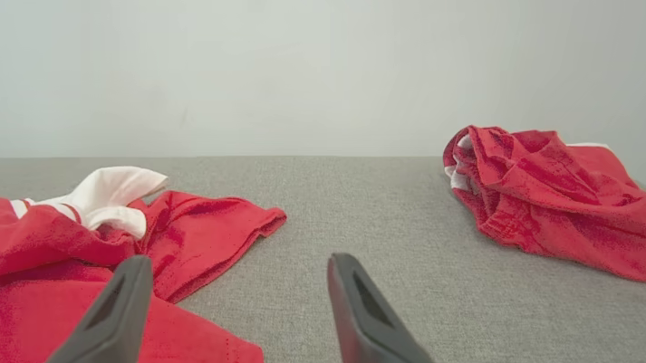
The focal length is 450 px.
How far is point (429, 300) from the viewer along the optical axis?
265 millimetres

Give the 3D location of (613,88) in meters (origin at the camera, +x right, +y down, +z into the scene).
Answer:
(0.355, -0.111, 0.619)

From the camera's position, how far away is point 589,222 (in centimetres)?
30.3

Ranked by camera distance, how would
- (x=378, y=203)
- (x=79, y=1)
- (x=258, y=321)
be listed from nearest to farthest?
(x=258, y=321) < (x=378, y=203) < (x=79, y=1)

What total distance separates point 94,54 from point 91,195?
1.276 feet

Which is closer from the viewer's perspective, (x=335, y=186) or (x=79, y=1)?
(x=335, y=186)

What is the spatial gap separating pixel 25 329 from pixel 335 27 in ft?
1.615

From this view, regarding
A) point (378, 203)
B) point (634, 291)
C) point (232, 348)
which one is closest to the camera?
point (232, 348)

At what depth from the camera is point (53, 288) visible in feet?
0.672

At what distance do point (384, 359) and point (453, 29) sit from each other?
56.6 cm

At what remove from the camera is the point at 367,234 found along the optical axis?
324 millimetres

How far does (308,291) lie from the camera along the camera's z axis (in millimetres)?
263

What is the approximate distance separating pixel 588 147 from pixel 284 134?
1.145 ft

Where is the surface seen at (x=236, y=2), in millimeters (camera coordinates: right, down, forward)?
(-106, -215, 566)

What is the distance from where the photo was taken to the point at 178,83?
597 millimetres

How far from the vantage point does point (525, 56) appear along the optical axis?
23.70 inches

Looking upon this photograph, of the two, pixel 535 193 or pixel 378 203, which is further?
pixel 378 203

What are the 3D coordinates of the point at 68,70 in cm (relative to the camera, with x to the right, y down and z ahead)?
(-34.3, -15.3, 58.4)

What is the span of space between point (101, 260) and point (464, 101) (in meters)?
0.511

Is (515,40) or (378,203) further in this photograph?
(515,40)

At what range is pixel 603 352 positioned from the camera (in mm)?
242

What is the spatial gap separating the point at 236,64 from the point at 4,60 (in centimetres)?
32.1

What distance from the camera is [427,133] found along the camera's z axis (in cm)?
63.3
